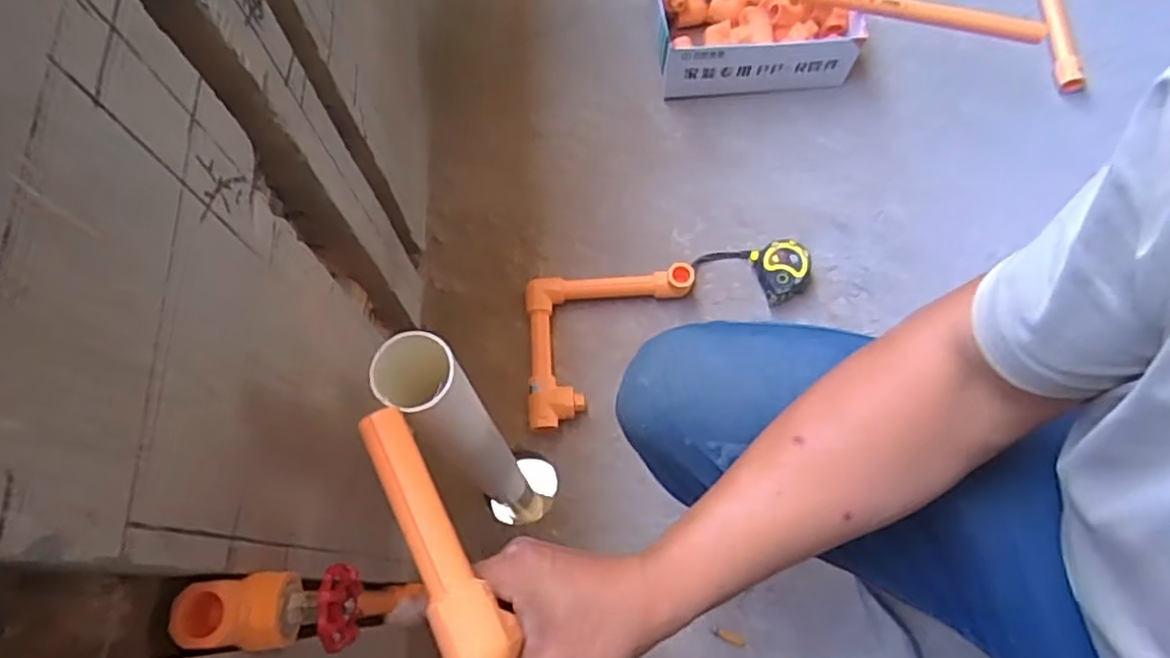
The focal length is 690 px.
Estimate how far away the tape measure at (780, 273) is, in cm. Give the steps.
Edge pixels: (772, 241), (795, 296)
Physical size ≈ 7.9 cm
Size in the image = √((795 - 772)² + (296 - 241)²) = 60 px
Depth = focal length · physical size / size in the image = 690 · 7.9 / 60 = 90.8 cm
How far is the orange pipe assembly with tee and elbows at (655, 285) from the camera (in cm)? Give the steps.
Edge pixels: (525, 289), (693, 288)
Physical size ≈ 21.5 cm
Size in the image = √((693 - 525)² + (289 - 288)²) = 168 px
Depth = focal length · physical size / size in the image = 690 · 21.5 / 168 = 88.3 cm
